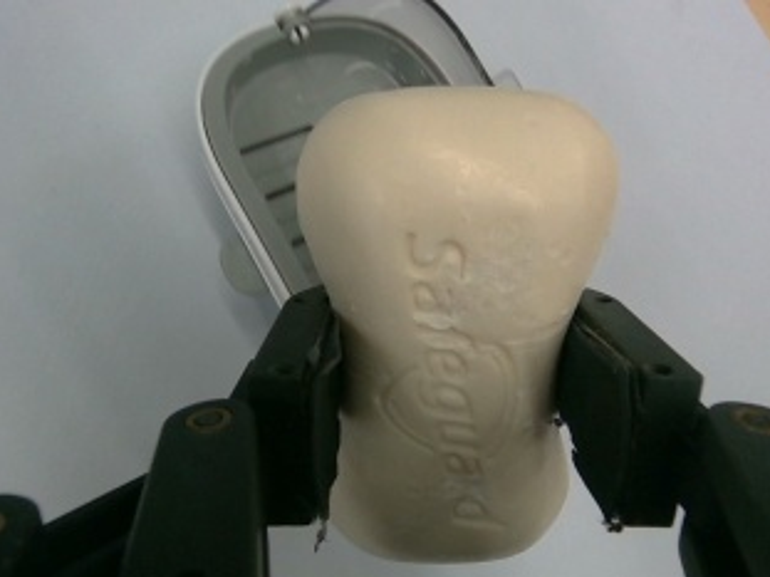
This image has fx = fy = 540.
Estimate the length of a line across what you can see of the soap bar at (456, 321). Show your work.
True size ≈ 8.0 cm
Edges: (456, 87), (456, 560)
Size in the image = 560 - 87 = 473 px
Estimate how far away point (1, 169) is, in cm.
19.4
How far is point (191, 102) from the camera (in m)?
0.204
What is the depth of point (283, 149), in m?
0.179
